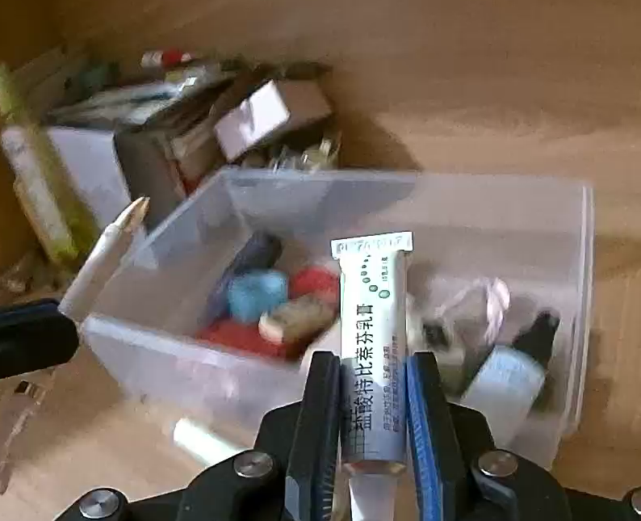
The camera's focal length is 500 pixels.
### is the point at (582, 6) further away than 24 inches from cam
no

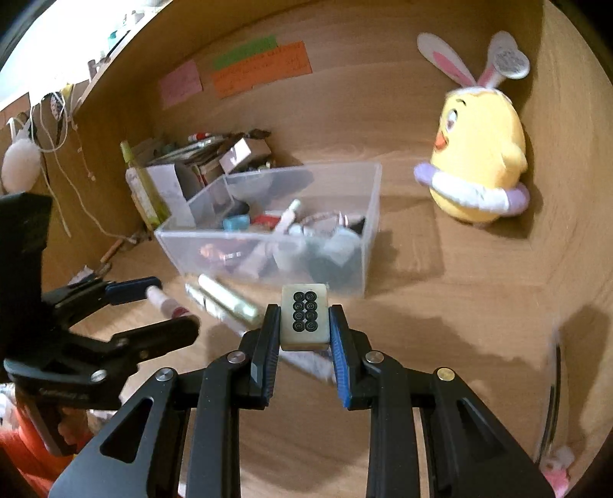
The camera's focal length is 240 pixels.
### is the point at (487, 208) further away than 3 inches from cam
yes

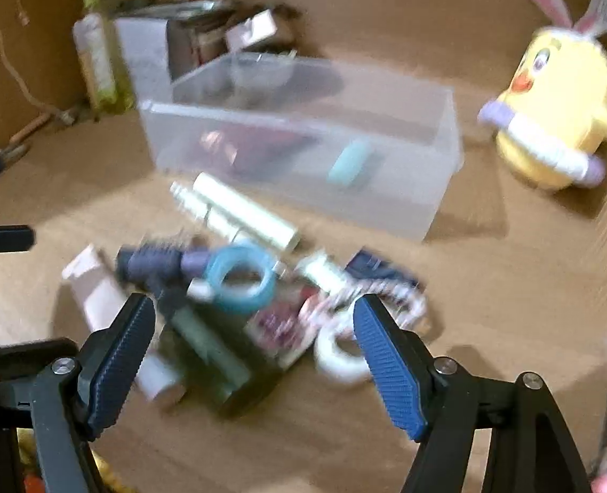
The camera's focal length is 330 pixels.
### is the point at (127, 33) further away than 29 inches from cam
no

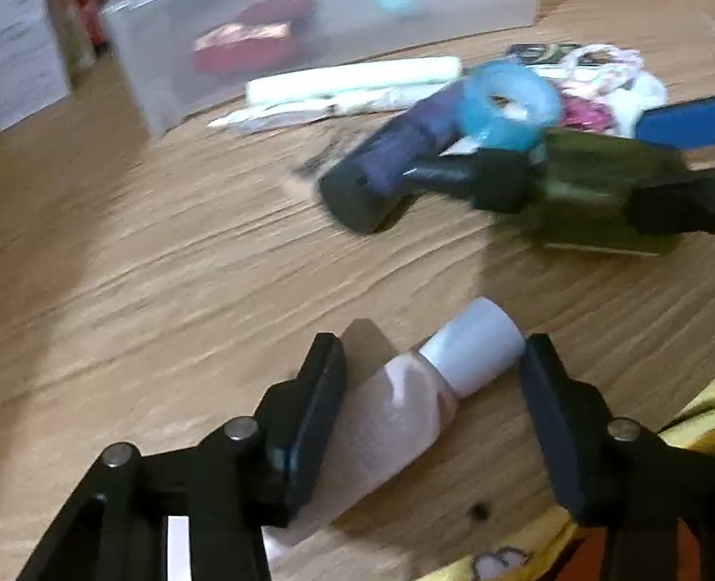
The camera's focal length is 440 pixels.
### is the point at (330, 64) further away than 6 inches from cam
yes

